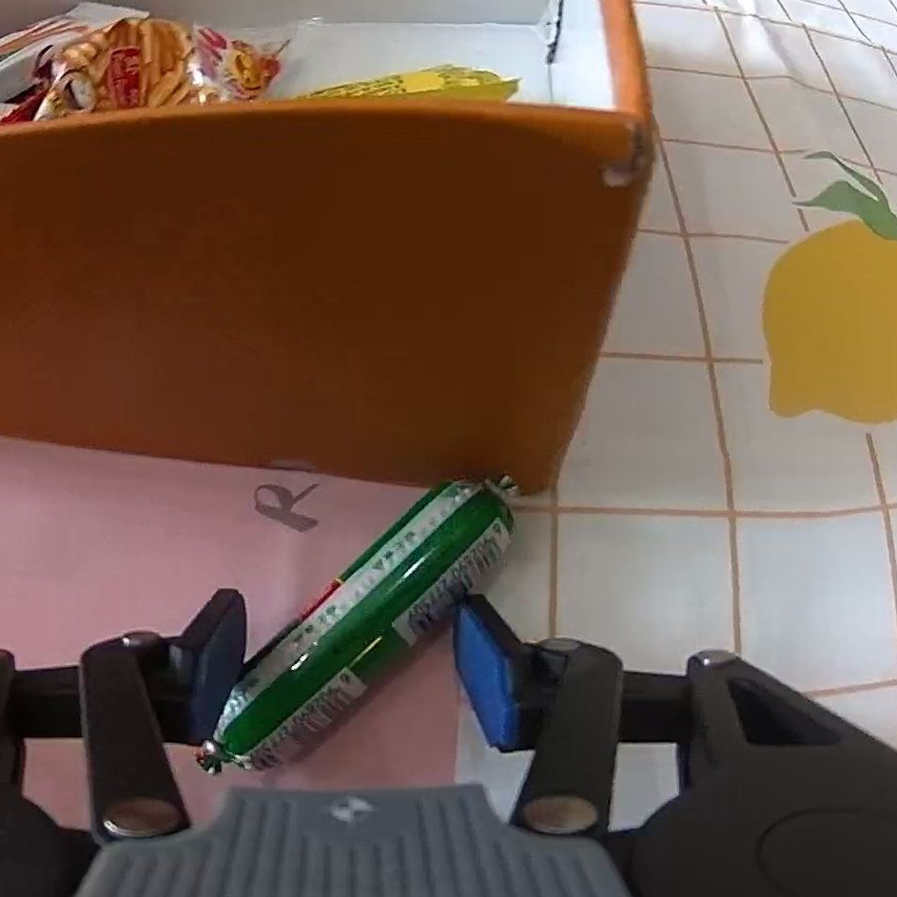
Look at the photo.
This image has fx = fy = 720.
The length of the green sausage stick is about 82 mm.
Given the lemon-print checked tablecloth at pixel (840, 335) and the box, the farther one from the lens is the lemon-print checked tablecloth.
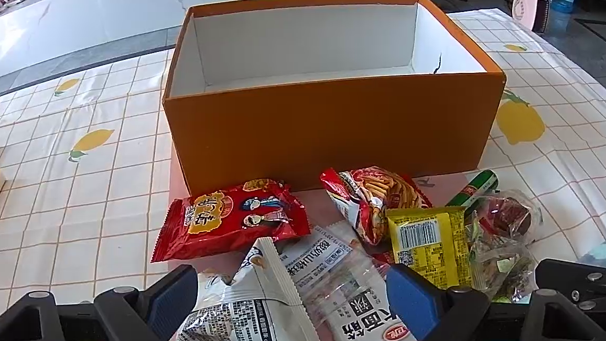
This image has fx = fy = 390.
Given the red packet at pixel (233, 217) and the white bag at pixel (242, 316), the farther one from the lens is the red packet.
